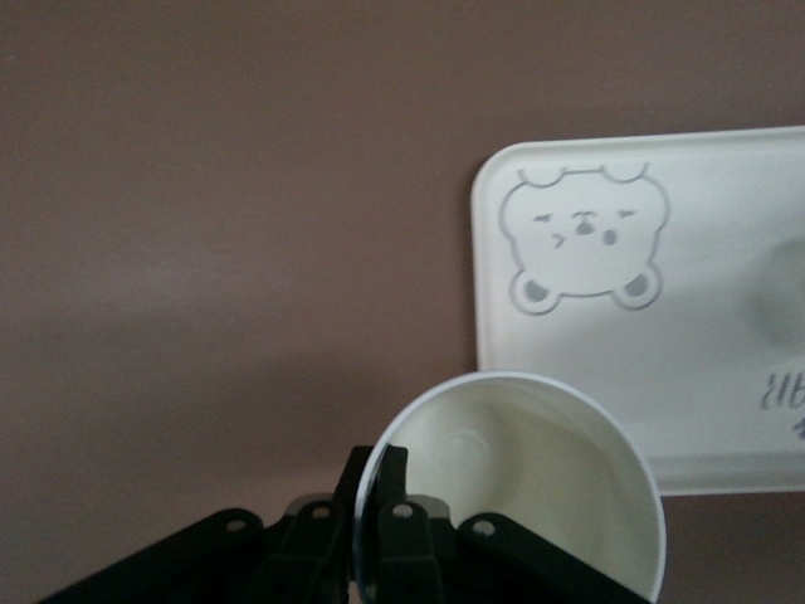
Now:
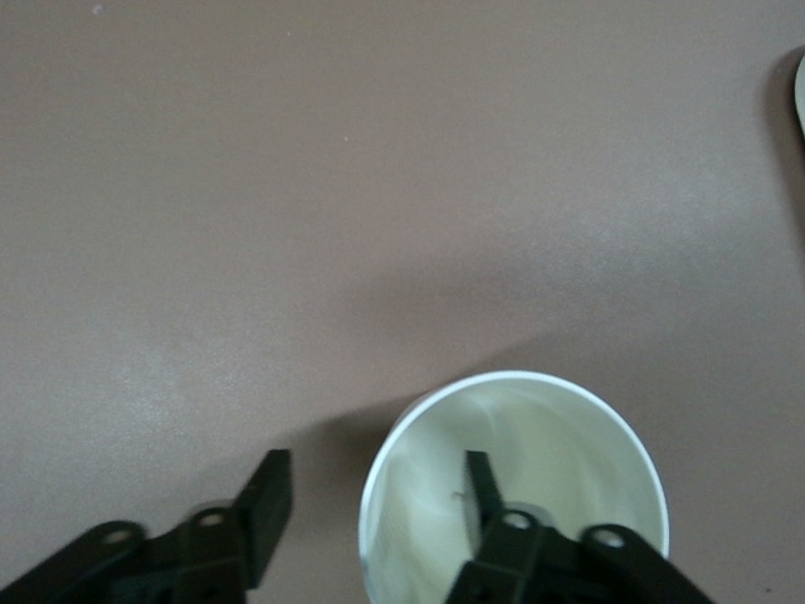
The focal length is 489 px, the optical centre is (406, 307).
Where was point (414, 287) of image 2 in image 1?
[187, 278]
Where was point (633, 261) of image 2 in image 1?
[336, 287]
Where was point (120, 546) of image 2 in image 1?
on the gripper
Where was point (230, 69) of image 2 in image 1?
[88, 111]
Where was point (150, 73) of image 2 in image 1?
[36, 106]
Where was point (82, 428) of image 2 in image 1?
out of view
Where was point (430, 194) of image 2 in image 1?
[207, 218]
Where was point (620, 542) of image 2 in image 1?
on the gripper
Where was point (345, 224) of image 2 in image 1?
[149, 229]
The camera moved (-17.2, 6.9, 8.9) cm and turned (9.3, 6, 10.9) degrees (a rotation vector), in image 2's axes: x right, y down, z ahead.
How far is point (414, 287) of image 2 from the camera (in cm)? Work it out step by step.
In image 1: (187, 278)
Lens distortion: small
Corrected for the turn = (187, 278) rotated by (-9.3, -6, -10.9) degrees = (126, 408)
Disparity in x = 126 − 414 = -288 px
Pixels from centre = 126 − 406 = -280 px
Depth = (focal length × move right − pixels from centre × move ahead) ÷ disparity = (489 × (-17.2) − (-280) × 8.9) ÷ (-288) = (-8410.8 − (-2492)) ÷ (-288) = -5918.8 ÷ (-288) = 20.6 cm
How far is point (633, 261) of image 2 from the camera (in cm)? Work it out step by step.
In image 1: (336, 287)
Lens distortion: small
Corrected for the turn = (336, 287) rotated by (-9.3, -6, -10.9) degrees = (287, 386)
Disparity in x = 287 − 633 = -346 px
Pixels from centre = 287 − 406 = -119 px
Depth = (focal length × move right − pixels from centre × move ahead) ÷ disparity = (489 × (-17.2) − (-119) × 8.9) ÷ (-346) = (-8410.8 − (-1059.1)) ÷ (-346) = -7351.7 ÷ (-346) = 21.2 cm
